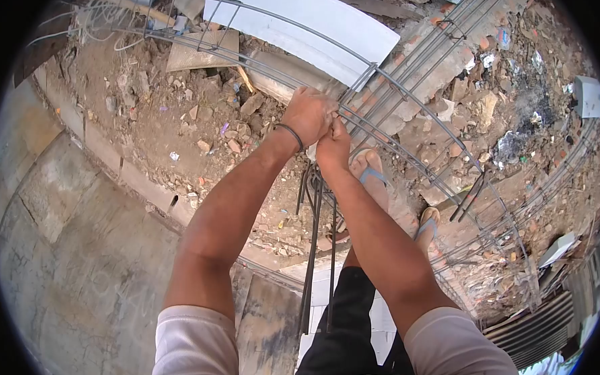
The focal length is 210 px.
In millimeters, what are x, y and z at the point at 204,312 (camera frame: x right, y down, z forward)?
(-101, 129, 171)

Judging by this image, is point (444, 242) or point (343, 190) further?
point (444, 242)

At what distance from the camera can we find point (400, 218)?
82.0 cm

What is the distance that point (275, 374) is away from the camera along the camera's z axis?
1826 mm

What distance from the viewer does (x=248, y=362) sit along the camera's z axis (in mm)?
1627

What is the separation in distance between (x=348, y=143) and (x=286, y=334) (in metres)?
2.776

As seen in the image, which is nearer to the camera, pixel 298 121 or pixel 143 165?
pixel 298 121

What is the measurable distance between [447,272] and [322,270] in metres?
1.011

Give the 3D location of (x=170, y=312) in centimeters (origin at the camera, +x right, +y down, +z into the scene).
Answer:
(-14.4, 13.4, 16.2)

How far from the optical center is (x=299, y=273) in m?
1.546

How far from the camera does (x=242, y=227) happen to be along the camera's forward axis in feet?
0.936

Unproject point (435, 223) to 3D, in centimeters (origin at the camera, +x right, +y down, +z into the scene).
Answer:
(63.5, 16.3, 80.7)

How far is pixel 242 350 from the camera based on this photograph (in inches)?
67.16

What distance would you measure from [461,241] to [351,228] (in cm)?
113.3

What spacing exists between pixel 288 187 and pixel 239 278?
161.5 centimetres

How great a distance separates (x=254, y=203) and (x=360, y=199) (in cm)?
17.3

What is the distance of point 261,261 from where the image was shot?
192.6 cm

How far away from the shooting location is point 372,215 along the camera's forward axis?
0.318 metres

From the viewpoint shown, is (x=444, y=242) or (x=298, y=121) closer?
(x=298, y=121)

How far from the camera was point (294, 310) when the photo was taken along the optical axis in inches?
97.77

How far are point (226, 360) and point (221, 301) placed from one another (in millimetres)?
72
